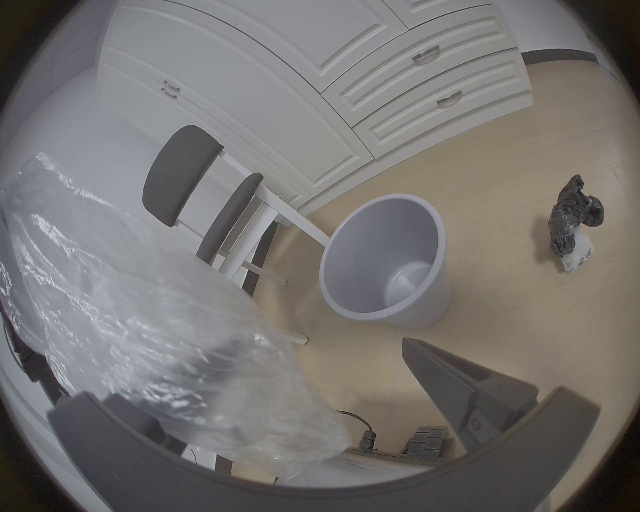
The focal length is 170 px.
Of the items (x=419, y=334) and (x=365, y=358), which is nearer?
(x=419, y=334)

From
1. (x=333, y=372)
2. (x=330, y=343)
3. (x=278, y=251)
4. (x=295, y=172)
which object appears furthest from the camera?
(x=278, y=251)

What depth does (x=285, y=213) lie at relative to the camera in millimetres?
365

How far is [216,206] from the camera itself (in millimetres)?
1082

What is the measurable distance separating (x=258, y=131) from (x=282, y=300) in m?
0.82

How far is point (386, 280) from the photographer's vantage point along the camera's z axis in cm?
45.6

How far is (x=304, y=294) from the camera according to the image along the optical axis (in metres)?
0.75

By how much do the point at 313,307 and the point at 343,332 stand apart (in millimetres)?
182

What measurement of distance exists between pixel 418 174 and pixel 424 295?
0.61m

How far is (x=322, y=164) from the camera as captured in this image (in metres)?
0.78

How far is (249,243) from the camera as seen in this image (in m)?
0.37

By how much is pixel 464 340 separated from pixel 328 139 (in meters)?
0.83

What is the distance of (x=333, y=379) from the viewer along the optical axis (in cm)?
44.4

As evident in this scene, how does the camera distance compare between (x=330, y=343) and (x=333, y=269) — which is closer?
(x=333, y=269)

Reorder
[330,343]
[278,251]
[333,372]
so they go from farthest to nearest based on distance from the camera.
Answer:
[278,251]
[330,343]
[333,372]

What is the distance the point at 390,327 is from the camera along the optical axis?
0.41 meters

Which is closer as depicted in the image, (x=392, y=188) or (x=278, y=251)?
(x=392, y=188)

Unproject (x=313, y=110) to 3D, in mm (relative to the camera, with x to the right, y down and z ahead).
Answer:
(-26, -578, 560)

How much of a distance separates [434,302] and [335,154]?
731mm

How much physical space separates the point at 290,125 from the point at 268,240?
91.2 centimetres

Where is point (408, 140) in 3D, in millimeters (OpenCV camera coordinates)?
(375, -489, 599)

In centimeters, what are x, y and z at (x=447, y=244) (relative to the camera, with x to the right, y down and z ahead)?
(34.0, -3.2, 39.5)

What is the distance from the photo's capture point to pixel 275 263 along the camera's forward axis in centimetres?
112.8
